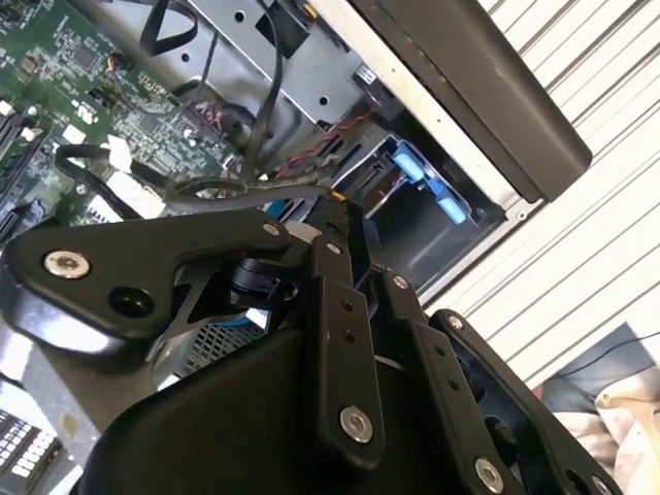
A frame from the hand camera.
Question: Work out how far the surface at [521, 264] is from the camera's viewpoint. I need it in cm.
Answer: Approx. 39.5 centimeters.

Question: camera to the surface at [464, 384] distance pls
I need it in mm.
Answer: Approx. 87 millimeters.

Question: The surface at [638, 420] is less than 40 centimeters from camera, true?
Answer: No.

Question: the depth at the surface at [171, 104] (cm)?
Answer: Approx. 30.0 centimeters.

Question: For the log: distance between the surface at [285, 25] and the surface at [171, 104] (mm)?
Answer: Approx. 128 millimeters.

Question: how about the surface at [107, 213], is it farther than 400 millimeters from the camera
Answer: No.

